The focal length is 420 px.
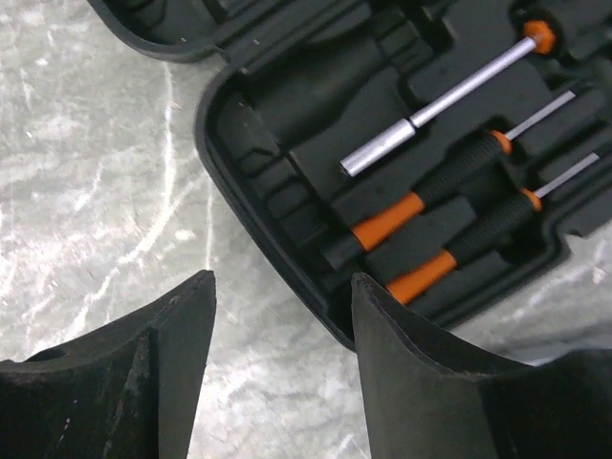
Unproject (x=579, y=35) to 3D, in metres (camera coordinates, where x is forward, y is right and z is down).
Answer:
(0.176, 0.116, -0.082)

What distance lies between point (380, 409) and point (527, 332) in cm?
16.2

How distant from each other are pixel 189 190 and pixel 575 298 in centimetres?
20.6

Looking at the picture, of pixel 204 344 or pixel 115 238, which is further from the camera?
pixel 115 238

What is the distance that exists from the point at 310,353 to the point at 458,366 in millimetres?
149

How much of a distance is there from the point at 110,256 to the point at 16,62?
0.315 feet

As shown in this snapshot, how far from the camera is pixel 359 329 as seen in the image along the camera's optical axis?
12.3cm

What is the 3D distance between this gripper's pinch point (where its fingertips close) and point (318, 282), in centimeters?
3.5

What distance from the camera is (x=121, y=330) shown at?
0.09m

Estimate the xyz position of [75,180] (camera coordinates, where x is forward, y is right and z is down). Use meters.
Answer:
(0.189, -0.107, -0.023)

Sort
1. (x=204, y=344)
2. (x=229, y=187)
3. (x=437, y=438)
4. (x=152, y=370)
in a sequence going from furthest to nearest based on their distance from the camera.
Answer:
(x=229, y=187) > (x=204, y=344) > (x=152, y=370) > (x=437, y=438)

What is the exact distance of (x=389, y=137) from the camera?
174mm

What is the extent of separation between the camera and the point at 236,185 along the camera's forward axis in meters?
0.17

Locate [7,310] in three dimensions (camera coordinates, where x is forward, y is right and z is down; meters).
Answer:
(0.193, -0.143, 0.038)

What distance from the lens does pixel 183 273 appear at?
7.84 inches

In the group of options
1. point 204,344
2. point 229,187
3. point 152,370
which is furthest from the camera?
point 229,187

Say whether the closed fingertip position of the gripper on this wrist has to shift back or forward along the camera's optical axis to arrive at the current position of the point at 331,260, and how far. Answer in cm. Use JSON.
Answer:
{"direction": "forward", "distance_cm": 3.0}

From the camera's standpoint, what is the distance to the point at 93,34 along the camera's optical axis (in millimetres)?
182

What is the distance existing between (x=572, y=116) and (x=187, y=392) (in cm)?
19.0

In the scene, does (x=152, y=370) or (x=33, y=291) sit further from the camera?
(x=33, y=291)

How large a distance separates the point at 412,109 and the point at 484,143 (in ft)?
0.11

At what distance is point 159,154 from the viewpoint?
0.19 m

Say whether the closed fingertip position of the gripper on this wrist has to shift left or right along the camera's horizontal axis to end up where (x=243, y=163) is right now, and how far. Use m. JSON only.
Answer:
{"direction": "left", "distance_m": 0.019}

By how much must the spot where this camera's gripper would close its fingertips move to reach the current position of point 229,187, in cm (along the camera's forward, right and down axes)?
(1.7, -2.2, -3.5)

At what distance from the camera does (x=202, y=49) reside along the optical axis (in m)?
0.16

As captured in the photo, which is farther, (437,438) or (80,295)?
(80,295)

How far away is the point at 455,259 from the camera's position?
18.5 centimetres
